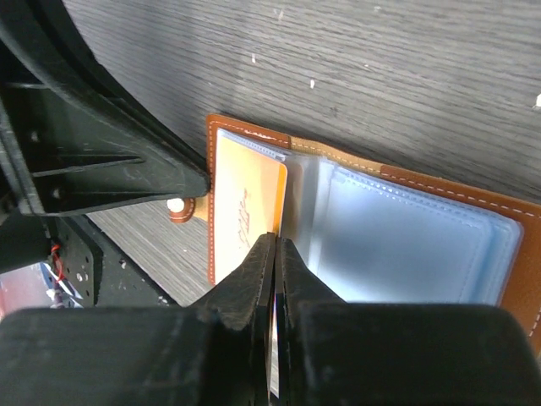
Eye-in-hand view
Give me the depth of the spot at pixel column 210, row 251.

Around 209 millimetres.

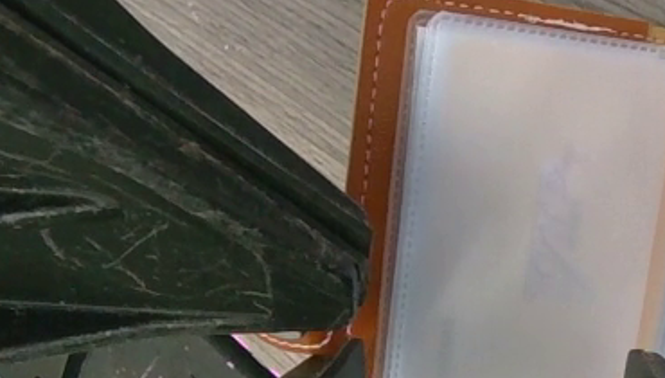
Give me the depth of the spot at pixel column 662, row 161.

Around 152 millimetres.

